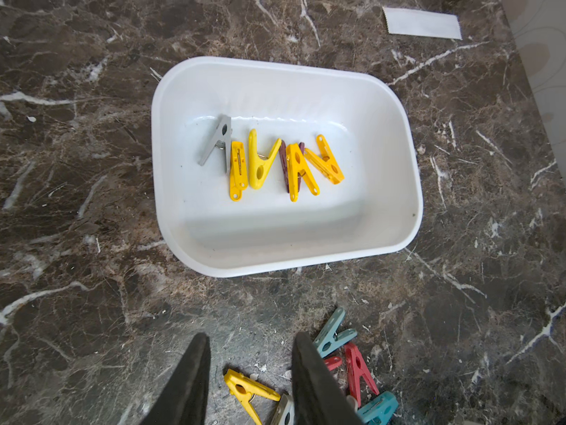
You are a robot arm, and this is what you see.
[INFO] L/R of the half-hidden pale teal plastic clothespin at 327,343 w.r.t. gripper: Right.
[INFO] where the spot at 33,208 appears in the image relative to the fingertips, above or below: Above.
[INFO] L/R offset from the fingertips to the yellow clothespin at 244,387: 0.004 m to the left.
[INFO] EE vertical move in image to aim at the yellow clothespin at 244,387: Down.
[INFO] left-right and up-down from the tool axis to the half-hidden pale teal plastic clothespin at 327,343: 0.081 m to the right; 0.136 m down.
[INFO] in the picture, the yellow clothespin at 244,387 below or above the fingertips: Below.
